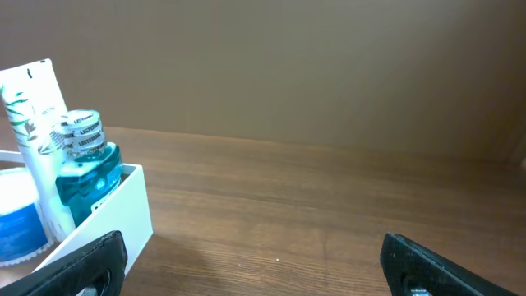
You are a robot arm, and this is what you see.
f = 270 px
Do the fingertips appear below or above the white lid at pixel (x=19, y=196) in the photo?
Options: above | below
below
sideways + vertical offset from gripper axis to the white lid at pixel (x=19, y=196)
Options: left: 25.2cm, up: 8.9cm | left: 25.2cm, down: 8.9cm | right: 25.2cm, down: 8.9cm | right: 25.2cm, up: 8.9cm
left: 25.2cm, down: 8.9cm
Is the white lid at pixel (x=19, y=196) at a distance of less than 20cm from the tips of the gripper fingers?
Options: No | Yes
No
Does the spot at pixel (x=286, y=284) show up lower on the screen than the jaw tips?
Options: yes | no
yes
